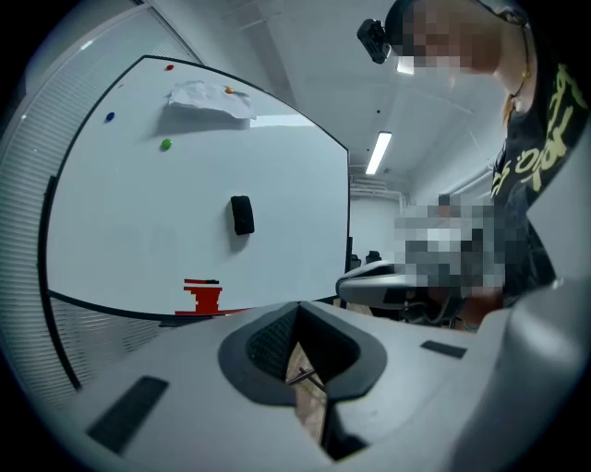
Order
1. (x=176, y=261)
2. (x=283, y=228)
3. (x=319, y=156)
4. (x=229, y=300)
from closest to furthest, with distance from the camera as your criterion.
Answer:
1. (x=176, y=261)
2. (x=229, y=300)
3. (x=283, y=228)
4. (x=319, y=156)

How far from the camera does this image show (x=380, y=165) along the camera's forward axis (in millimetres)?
2750

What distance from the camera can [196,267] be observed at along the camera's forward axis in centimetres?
28.9

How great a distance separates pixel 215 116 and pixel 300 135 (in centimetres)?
33.2

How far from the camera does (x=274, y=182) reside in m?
0.430

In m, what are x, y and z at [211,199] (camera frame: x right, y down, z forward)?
(-0.211, -0.091, 0.319)

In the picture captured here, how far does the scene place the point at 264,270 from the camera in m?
0.394

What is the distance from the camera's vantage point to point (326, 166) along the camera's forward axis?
23.08 inches

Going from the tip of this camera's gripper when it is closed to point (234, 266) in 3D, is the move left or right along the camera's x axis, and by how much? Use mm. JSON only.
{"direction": "left", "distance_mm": 165}

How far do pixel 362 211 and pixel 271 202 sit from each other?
3.385 meters

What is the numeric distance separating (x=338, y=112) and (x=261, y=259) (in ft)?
8.912

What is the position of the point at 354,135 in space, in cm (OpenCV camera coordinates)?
(116.6, -193.4, 224.7)

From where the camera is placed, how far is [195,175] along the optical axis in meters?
0.296

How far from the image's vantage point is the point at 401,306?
128 mm

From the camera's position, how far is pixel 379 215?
3144mm

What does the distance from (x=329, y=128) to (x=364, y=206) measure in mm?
1996

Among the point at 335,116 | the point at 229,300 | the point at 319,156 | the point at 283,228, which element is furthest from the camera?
the point at 335,116

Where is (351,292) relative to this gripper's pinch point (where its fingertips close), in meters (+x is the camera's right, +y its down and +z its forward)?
(0.062, 0.017, 0.045)

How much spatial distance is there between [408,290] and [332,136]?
79.2 cm

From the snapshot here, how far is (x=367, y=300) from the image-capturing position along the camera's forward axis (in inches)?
5.72

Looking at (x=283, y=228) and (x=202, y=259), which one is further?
(x=283, y=228)

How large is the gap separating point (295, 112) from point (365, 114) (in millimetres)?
2250

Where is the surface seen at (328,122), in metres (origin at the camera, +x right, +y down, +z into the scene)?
(0.618, -2.050, 2.074)

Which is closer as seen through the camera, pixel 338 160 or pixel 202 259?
pixel 202 259

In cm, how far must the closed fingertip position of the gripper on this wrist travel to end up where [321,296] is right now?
47.4

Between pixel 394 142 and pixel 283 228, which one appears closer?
pixel 283 228

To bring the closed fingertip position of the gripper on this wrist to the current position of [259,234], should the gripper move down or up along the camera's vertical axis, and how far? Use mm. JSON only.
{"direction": "up", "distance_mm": 55}
